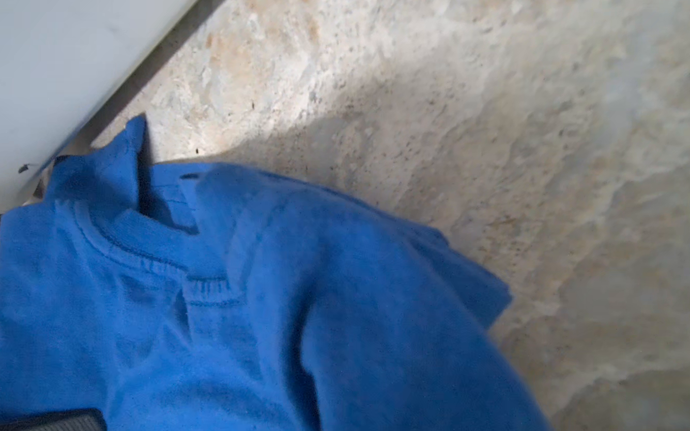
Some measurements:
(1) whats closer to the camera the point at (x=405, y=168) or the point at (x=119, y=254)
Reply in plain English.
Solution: Looks like the point at (x=405, y=168).
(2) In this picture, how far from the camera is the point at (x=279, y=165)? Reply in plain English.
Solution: It's roughly 13.2 cm from the lens.
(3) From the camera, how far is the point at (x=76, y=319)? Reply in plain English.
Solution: I'd estimate 17.8 cm.
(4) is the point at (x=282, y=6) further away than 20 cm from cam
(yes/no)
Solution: No.
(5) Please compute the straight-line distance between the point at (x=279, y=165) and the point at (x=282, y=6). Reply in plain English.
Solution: Approximately 5.0 cm.
